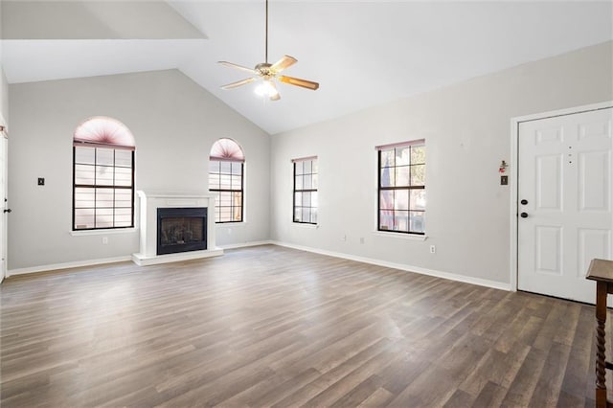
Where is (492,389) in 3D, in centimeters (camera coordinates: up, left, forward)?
(-113, -114, 184)

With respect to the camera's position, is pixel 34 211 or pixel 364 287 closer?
pixel 364 287

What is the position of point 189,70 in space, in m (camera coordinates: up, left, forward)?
(2.66, 2.34, 5.98)

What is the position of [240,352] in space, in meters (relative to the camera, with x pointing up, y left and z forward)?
(-1.12, 0.49, 2.26)

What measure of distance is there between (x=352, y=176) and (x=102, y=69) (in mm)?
4617

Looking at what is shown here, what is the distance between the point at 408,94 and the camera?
189 inches

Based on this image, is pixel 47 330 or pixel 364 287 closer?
pixel 47 330

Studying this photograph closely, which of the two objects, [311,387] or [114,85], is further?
[114,85]

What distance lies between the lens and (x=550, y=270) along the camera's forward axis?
3551mm

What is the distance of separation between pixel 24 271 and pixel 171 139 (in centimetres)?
317

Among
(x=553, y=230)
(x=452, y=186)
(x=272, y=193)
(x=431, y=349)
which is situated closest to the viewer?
(x=431, y=349)

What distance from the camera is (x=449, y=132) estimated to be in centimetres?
438

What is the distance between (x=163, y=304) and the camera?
10.8ft

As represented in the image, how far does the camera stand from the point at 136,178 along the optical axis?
18.5 feet

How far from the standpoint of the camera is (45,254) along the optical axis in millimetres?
4766

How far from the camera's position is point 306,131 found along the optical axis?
670 cm

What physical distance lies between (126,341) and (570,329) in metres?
3.81

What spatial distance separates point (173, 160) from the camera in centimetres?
606

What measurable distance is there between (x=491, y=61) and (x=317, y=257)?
4168 millimetres

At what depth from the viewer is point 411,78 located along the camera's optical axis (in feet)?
14.5

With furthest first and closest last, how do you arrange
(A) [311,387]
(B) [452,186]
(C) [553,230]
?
1. (B) [452,186]
2. (C) [553,230]
3. (A) [311,387]

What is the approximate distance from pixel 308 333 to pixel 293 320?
1.05 ft

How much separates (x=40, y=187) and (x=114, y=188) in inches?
40.3
